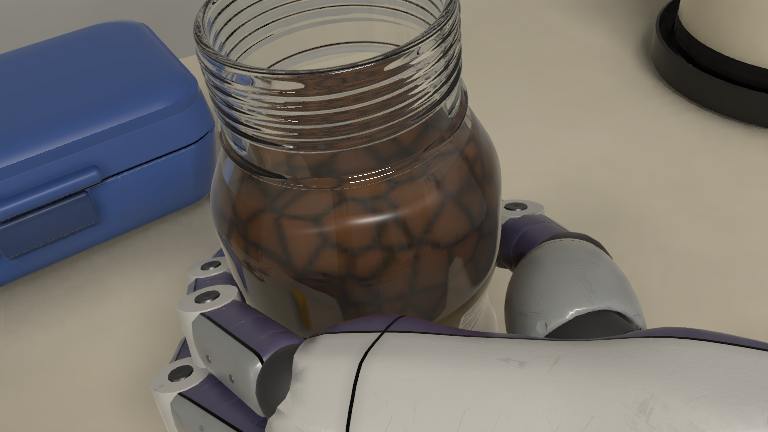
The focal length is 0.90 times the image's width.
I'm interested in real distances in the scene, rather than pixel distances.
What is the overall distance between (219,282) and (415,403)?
8.2 centimetres

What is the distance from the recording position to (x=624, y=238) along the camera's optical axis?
0.36 meters

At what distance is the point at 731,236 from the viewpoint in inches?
14.04

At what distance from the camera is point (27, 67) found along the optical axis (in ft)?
1.33

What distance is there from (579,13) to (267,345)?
490 mm

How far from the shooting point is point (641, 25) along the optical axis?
534mm

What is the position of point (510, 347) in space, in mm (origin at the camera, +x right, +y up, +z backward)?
(23, -24, -125)

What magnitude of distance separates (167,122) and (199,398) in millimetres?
234

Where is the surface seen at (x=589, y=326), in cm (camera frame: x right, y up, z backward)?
(3.8, -2.1, -13.0)

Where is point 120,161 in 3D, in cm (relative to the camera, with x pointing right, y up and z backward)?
(-13.8, 2.9, -36.6)

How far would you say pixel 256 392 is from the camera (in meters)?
0.14

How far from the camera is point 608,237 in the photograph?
36.4 centimetres

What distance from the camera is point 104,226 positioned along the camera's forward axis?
0.39 m

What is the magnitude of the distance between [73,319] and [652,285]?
28.8 centimetres

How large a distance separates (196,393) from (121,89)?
0.25 metres

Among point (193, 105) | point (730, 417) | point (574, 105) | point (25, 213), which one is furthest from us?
point (574, 105)

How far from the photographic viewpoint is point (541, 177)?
0.41 meters

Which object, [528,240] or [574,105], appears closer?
[528,240]

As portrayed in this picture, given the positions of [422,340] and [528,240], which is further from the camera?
[528,240]

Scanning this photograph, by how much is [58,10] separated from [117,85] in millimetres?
334

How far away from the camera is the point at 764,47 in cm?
40.7

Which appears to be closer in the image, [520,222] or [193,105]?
[520,222]

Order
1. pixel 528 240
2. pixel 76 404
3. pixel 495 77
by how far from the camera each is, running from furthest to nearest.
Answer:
pixel 495 77, pixel 76 404, pixel 528 240
